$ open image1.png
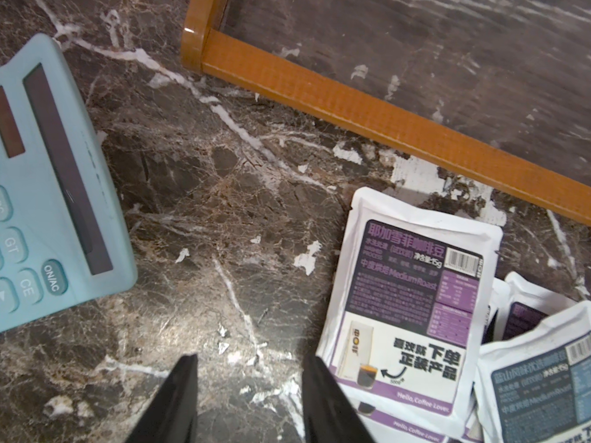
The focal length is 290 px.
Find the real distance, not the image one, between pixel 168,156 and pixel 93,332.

Looks like 11.0 centimetres.

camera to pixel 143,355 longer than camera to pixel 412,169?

No.

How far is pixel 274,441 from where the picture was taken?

Roughly 20.1 centimetres.

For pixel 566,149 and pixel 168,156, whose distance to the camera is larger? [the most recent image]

Pixel 566,149 is further.

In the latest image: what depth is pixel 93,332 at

About 16.5 centimetres.

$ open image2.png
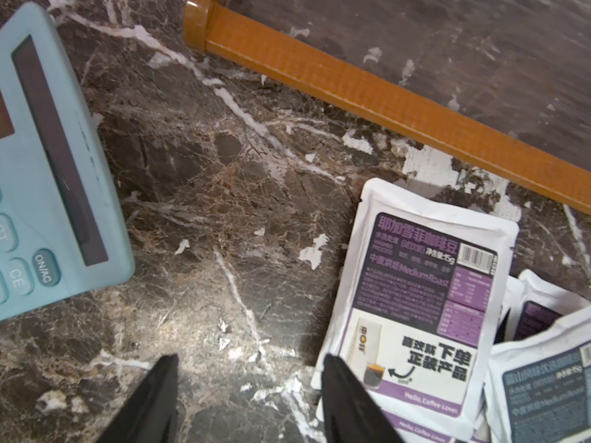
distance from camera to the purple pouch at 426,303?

Depth: 19.2 centimetres.

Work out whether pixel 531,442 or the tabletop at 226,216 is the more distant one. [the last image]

Pixel 531,442 lies farther out.

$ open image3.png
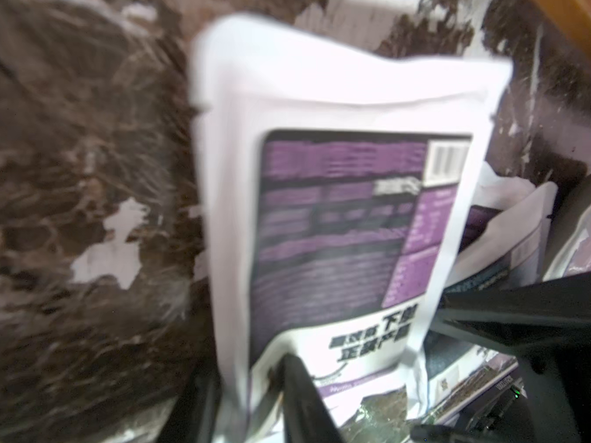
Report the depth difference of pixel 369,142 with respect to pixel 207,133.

Pixel 369,142 is farther by 2.0 centimetres.

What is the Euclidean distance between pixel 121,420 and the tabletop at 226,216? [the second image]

11.9 centimetres or so.

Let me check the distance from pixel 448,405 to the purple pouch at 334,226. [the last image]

It comes to 32.3 centimetres.

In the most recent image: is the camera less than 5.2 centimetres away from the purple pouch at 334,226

No.

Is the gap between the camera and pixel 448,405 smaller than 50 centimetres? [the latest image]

Yes.

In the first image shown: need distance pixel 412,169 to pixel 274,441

Roughly 19.3 centimetres.

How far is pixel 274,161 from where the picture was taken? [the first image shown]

18.7 centimetres or so.

